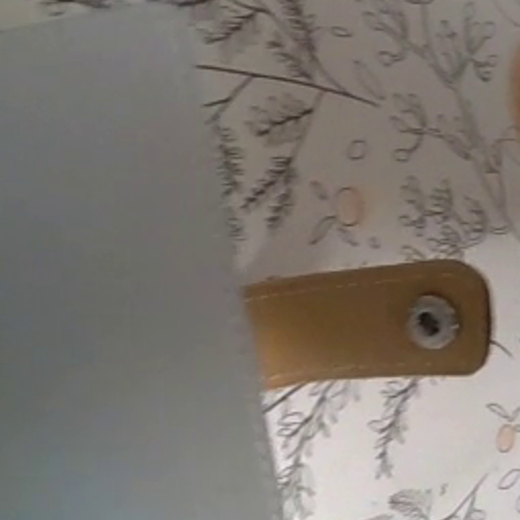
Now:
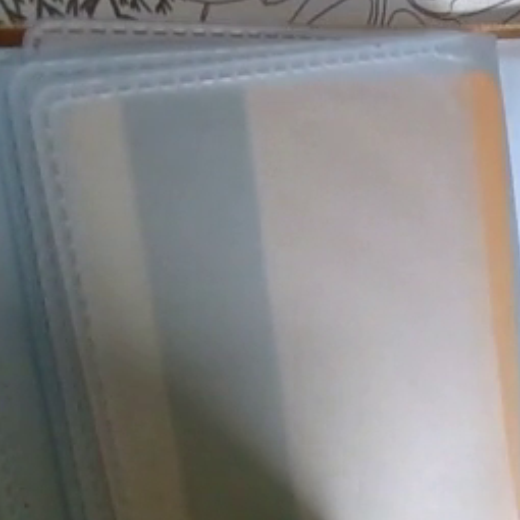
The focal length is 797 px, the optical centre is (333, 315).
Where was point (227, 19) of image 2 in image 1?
out of view
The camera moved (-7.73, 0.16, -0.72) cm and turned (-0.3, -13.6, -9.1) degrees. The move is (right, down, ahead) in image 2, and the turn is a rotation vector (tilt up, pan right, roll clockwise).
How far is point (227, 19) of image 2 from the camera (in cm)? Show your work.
Same point in image 1: out of view, so can't triangulate
Estimated depth ≈ 9.2 cm
